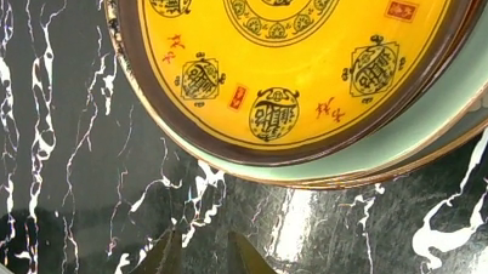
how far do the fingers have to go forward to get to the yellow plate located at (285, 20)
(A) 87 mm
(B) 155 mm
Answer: (A)
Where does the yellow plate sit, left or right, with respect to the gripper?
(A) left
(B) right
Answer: (B)
